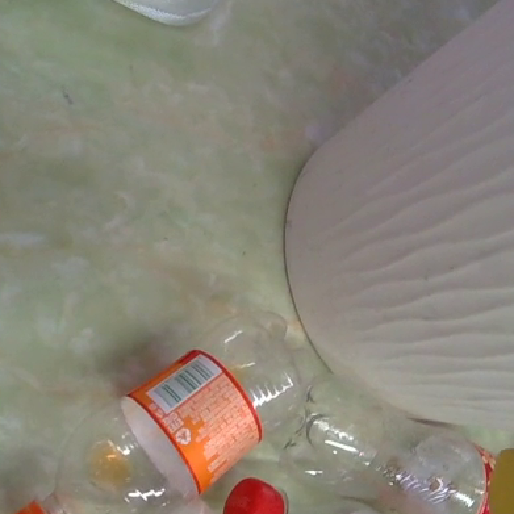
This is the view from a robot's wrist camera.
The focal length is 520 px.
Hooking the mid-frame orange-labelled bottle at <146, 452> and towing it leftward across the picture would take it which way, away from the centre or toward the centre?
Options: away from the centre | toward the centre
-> away from the centre
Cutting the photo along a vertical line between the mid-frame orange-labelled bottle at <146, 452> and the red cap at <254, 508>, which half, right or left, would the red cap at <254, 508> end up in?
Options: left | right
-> right
